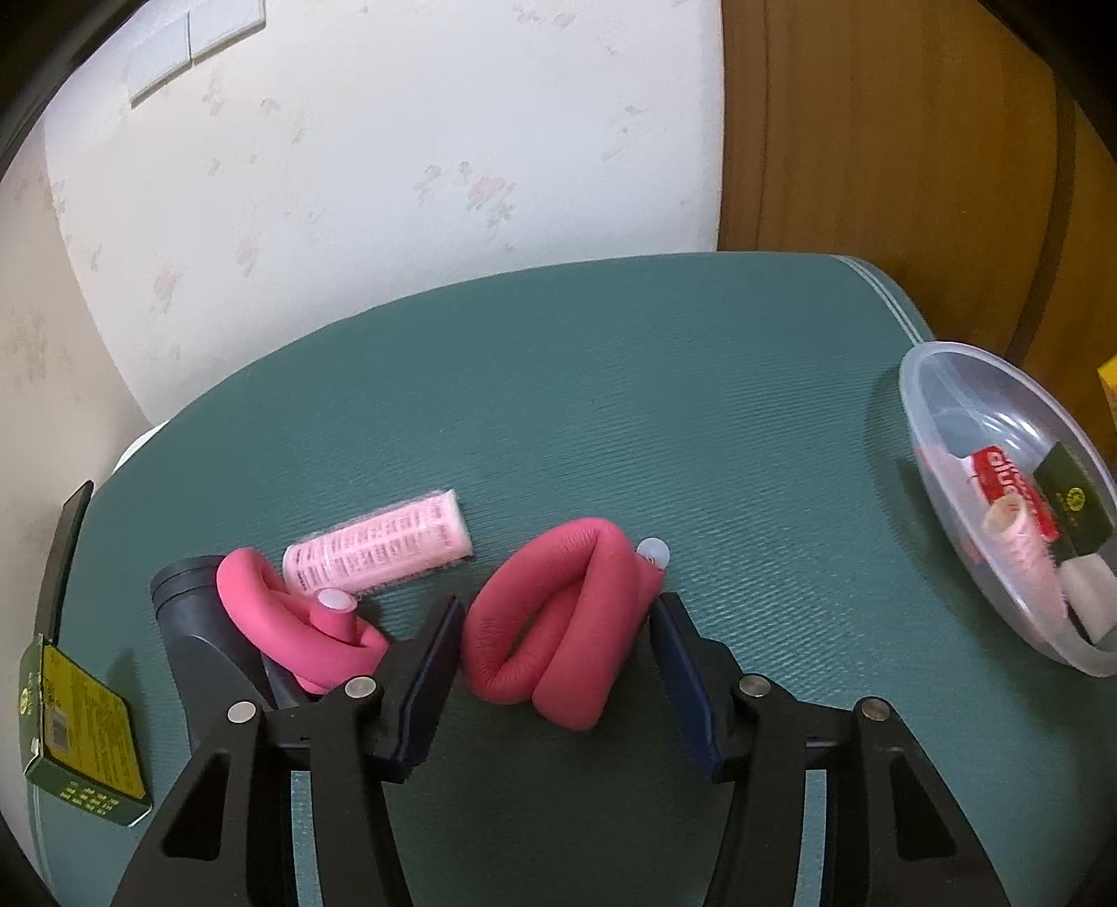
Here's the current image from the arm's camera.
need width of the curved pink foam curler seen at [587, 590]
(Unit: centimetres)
A grasp on the curved pink foam curler seen at [587, 590] requires a jaw opening of about 4 centimetres.
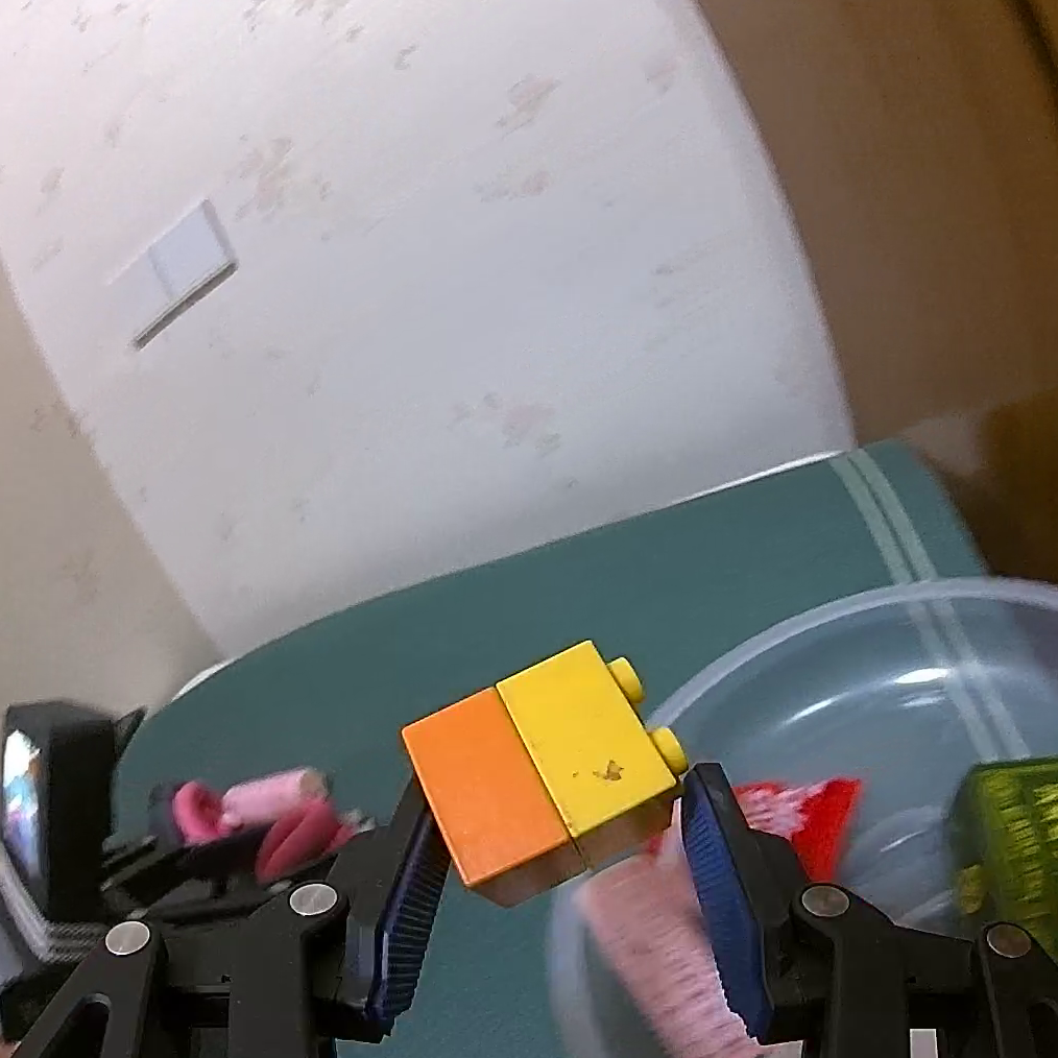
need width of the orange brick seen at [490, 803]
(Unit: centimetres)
A grasp on the orange brick seen at [490, 803] requires a jaw opening of about 2 centimetres.
